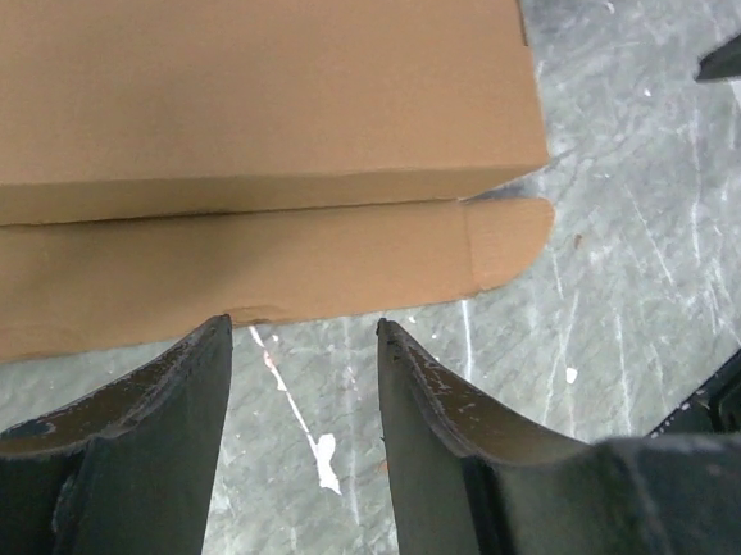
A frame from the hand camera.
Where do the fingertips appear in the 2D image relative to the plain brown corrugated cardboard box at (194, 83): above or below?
The fingertips appear below the plain brown corrugated cardboard box at (194, 83) in the 2D image.
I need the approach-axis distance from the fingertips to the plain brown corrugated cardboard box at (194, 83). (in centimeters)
10.8 cm along the approach axis.
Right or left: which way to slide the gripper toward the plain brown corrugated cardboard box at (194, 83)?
From what I can see, left.
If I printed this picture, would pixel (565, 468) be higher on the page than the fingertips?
No.
